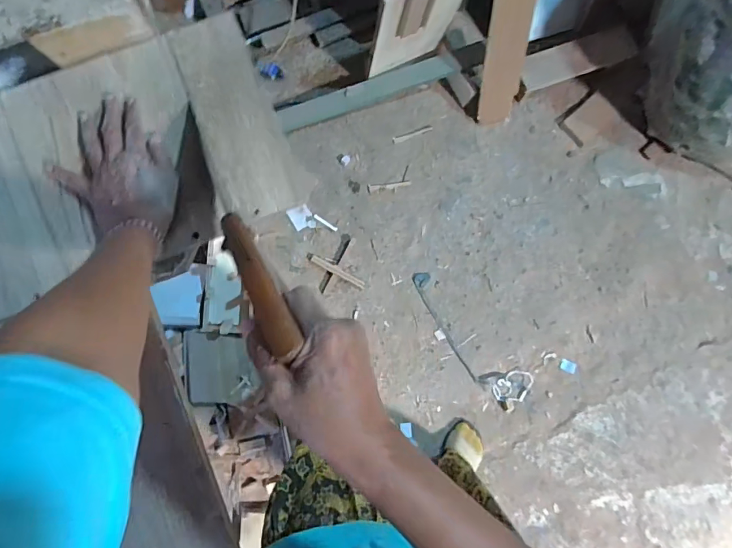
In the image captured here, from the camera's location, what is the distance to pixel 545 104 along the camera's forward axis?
1344 mm

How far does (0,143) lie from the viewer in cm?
41.4

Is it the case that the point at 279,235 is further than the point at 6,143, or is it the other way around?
the point at 279,235

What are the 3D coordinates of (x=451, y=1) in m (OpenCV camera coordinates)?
(0.198, -0.637, 1.021)

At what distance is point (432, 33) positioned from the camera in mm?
1112

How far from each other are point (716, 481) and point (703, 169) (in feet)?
2.723

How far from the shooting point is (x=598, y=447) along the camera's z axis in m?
1.208

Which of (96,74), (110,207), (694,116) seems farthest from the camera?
(694,116)

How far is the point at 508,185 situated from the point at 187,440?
3.658ft

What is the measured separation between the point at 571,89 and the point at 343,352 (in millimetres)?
1416

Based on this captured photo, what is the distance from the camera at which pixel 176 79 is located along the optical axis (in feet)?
1.430

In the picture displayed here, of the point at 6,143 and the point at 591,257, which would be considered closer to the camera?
the point at 6,143

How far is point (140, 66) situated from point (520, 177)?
1098 millimetres

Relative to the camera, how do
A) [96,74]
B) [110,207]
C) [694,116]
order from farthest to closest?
[694,116] → [96,74] → [110,207]

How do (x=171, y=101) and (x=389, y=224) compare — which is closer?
(x=171, y=101)

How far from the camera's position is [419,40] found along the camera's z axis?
111.5 centimetres

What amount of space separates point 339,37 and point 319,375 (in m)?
1.271

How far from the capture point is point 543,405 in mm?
1215

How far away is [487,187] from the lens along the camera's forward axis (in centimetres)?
127.3

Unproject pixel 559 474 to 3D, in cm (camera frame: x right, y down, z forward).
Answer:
(48.1, 50.1, 119.4)

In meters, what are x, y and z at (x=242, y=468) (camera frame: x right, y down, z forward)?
(-0.311, 0.486, 1.123)

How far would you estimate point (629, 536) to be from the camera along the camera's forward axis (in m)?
1.189

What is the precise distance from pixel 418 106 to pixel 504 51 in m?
0.273
